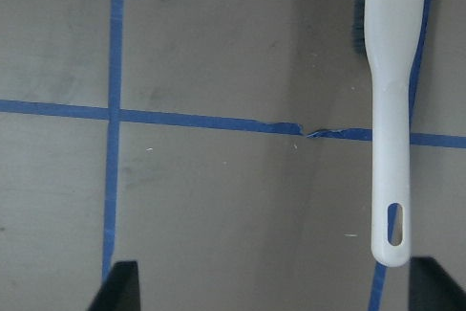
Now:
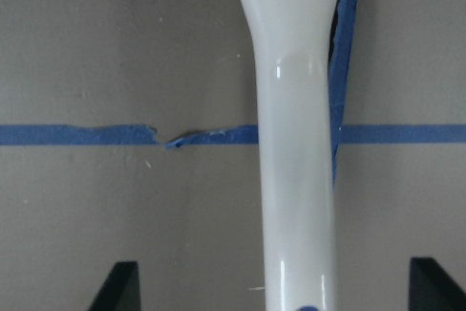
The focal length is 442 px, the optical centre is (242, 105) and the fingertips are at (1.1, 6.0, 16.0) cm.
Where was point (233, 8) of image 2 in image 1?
[352, 62]
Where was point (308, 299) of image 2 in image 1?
[396, 199]
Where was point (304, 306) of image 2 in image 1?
[394, 203]
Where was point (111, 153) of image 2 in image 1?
[276, 138]
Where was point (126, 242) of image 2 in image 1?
[276, 194]
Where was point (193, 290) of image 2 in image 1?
[311, 232]
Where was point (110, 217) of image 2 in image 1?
[269, 178]
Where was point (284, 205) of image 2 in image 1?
[387, 153]
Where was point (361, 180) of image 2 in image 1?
[420, 169]
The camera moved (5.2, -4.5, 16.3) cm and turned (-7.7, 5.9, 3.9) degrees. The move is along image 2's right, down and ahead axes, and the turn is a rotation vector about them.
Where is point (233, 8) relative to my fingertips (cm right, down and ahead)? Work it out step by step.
Match in image 1: (352, 62)
Lens distortion: small
Without the rotation = (352, 62) rotated by (7.7, -5.9, -3.9) degrees = (301, -4)
Shift in x = 301 - 233 = 68 px
Pixels from centre = 301 - 242 = 59 px
Depth = (focal length * move right - pixels from centre * move ahead) / shift = (442 * 5.2 - 59 * 16.3) / 68 = (2298.4 - 961.7) / 68 = 1336.7 / 68 = 19.7 cm
Right of the camera = (x - centre x) * depth / focal length = (233 - 242) * 19.7 / 442 = -0.4 cm
Down from the camera = (y - centre y) * depth / focal length = (8 - 105) * 19.7 / 442 = -4.3 cm
Offset = (right, down, depth) - fingertips = (-0.4, -4.3, 19.7) - (1.1, 6.0, 16.0) = (-1.5, -10.3, 3.7) cm
Would the fingertips close on that exact spot? no
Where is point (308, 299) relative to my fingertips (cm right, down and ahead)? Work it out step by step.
Match in image 1: (396, 199)
Lens distortion: small
Without the rotation = (396, 199) rotated by (7.7, -5.9, -3.9) degrees = (348, 128)
Shift in y = 128 - 299 = -171 px
Pixels from centre = 128 - 105 = 23 px
Depth = (focal length * move down - pixels from centre * move ahead) / shift = (442 * (-4.5) - 23 * 16.3) / (-171) = (-1989 - 374.9) / (-171) = -2363.9 / (-171) = 13.8 cm
Right of the camera = (x - centre x) * depth / focal length = (308 - 242) * 13.8 / 442 = 2.1 cm
Down from the camera = (y - centre y) * depth / focal length = (299 - 105) * 13.8 / 442 = 6.1 cm
Offset = (right, down, depth) - fingertips = (2.1, 6.1, 13.8) - (1.1, 6.0, 16.0) = (1.0, 0.1, -2.2) cm
Would the fingertips close on that exact spot? yes
